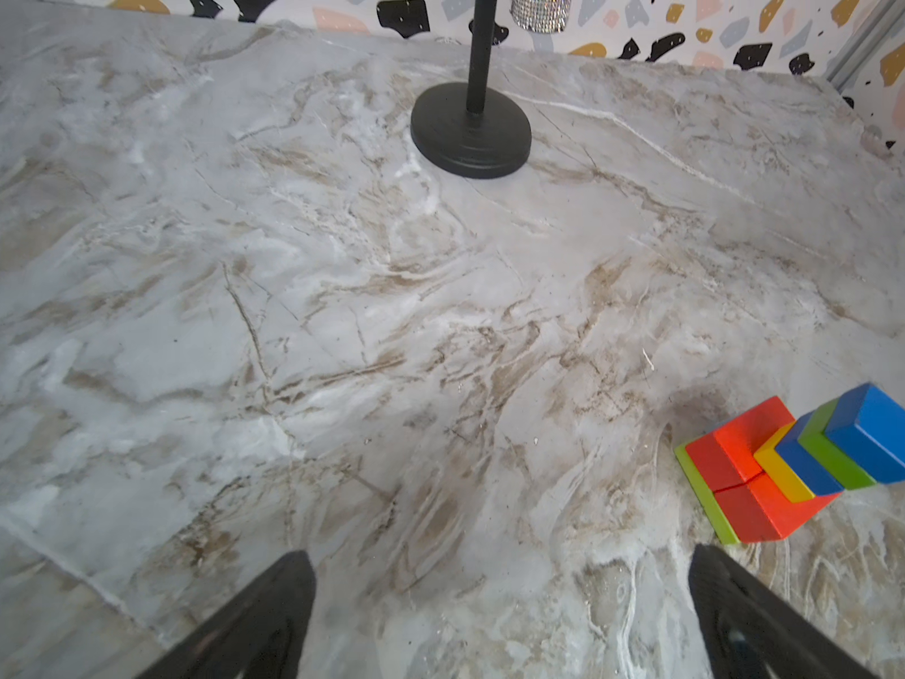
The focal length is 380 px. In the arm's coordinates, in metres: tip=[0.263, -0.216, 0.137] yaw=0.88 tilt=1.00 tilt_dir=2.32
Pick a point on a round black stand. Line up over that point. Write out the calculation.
Round black stand: at (468, 125)
Where the gripper would land: (453, 586)
Offset right in the image ≈ -0.008 m, ignoring height (the point only appears right of the landing spot because of the viewpoint)
Offset up in the image ≈ 0.339 m
Image right, in the arm's axes = (cos(yaw), sin(yaw)) = (cos(0.88), sin(0.88)) = (0.637, 0.771)
Image up, in the arm's axes = (-sin(yaw), cos(yaw)) = (-0.771, 0.637)
Move = offset right · image right + offset up · image up = -0.008 · (0.637, 0.771) + 0.339 · (-0.771, 0.637) = (-0.266, 0.210) m
Target = tip + move = (0.263, -0.216) + (-0.266, 0.210) = (-0.003, -0.006) m
Distance to move = √((-0.266)² + 0.210²) = 0.339 m
Lined up before moving (within 0.02 m)? 0.339 ≥ 0.02, so no
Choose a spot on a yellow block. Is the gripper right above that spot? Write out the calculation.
Yellow block: at (766, 456)
Where the gripper would land: (453, 586)
Offset right in the image ≈ 0.164 m
Offset up in the image ≈ 0.057 m
Image right, in the arm's axes = (cos(yaw), sin(yaw)) = (cos(0.88), sin(0.88)) = (0.637, 0.771)
Image up, in the arm's axes = (-sin(yaw), cos(yaw)) = (-0.771, 0.637)
Move = offset right · image right + offset up · image up = 0.164 · (0.637, 0.771) + 0.057 · (-0.771, 0.637) = (0.061, 0.163) m
Target = tip + move = (0.263, -0.216) + (0.061, 0.163) = (0.324, -0.053) m
Distance to move = √(0.061² + 0.163²) = 0.174 m
Lined up (within 0.02 m)? 0.174 ≥ 0.02, so no
